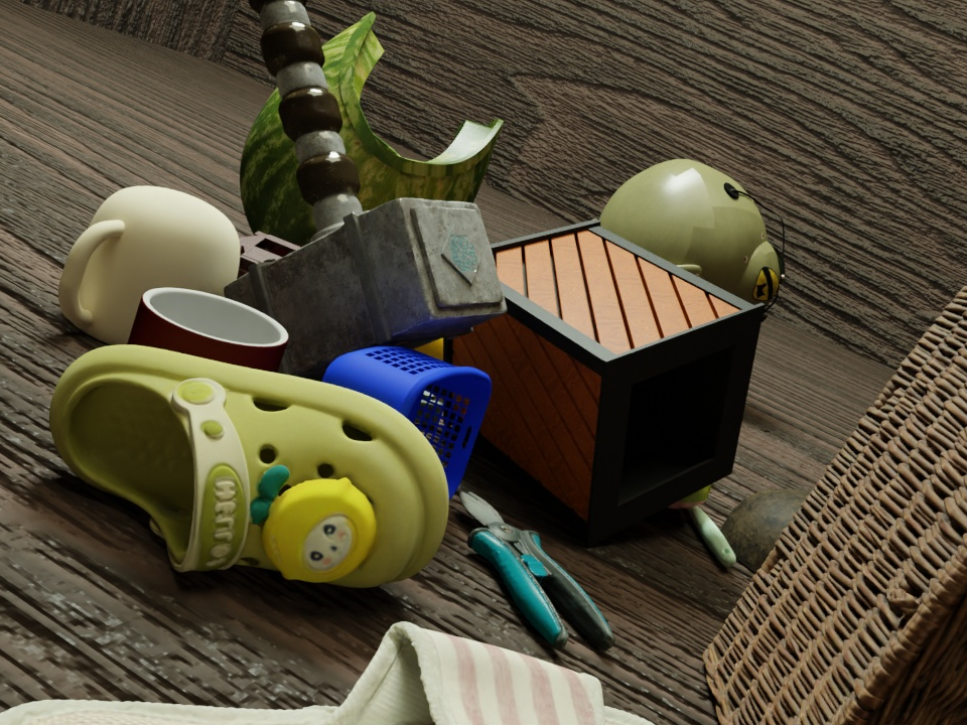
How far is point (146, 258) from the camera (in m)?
0.571
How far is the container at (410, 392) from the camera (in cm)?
52.5
